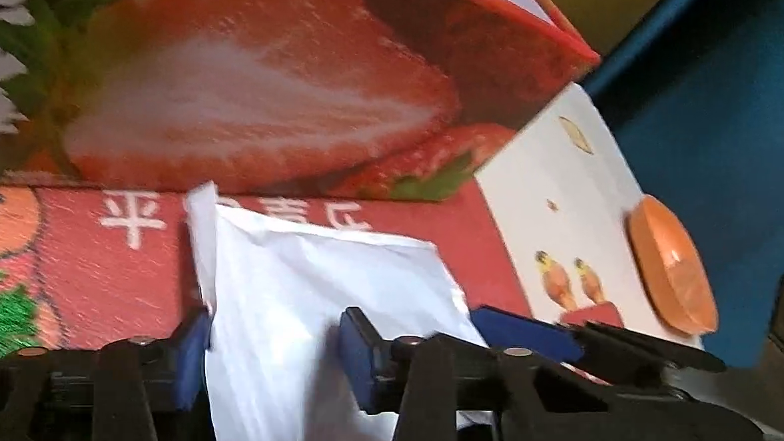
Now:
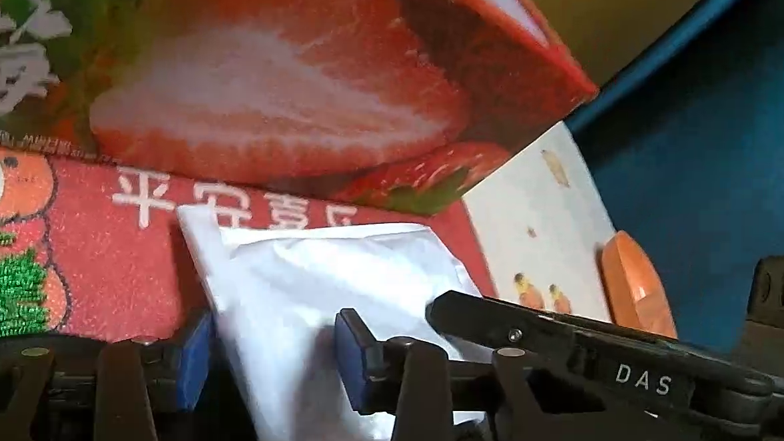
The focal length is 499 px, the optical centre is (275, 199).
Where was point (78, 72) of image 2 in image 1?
[44, 106]
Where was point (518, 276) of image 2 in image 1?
[540, 254]
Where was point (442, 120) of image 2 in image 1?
[432, 106]
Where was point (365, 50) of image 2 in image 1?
[332, 46]
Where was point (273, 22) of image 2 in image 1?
[227, 32]
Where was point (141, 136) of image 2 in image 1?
[119, 159]
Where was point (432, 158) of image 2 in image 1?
[430, 145]
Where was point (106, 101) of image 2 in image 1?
[77, 130]
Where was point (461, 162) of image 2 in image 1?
[462, 145]
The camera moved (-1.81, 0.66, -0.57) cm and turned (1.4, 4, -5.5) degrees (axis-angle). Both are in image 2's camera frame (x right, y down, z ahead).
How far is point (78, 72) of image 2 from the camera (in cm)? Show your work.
In image 1: (44, 106)
Lens distortion: too large to triangulate
Depth ≈ 14.2 cm
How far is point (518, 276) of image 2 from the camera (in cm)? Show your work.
In image 1: (540, 254)
Lens distortion: too large to triangulate
Depth ≈ 31.5 cm
